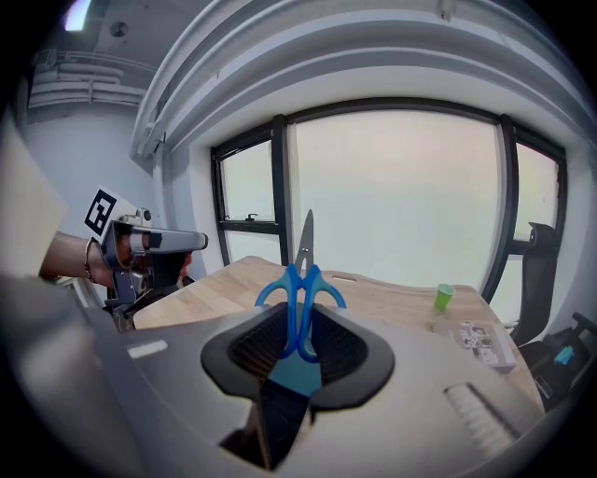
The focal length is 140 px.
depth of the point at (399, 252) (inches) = 33.7
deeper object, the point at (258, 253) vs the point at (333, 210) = point at (258, 253)
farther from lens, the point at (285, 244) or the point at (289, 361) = point at (285, 244)
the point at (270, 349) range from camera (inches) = 3.1
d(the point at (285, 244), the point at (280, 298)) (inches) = 23.5
